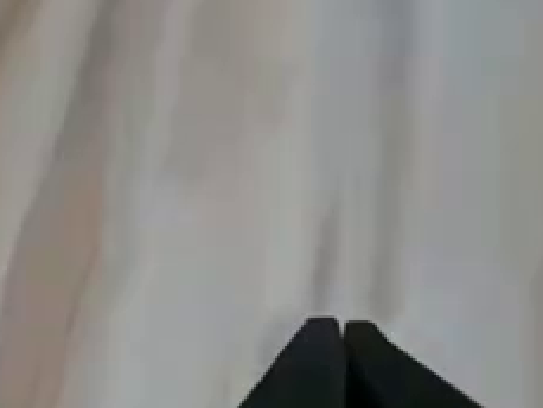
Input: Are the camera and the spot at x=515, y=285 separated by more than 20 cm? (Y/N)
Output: Y.
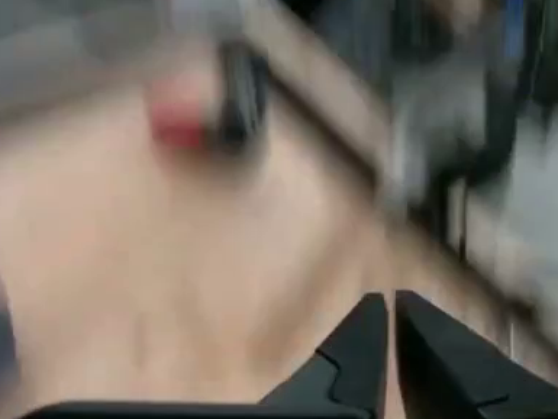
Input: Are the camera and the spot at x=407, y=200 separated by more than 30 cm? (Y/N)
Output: Y.
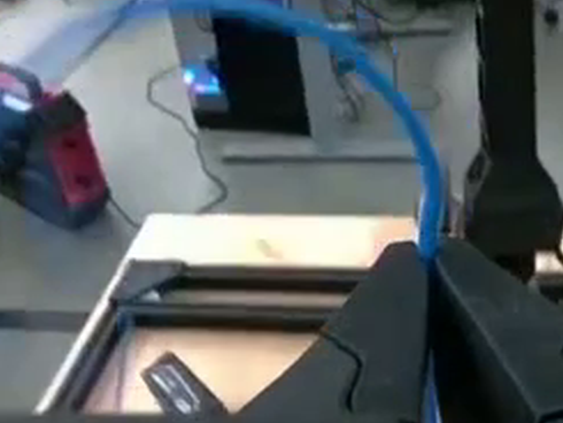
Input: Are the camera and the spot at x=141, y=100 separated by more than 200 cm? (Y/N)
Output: Y.
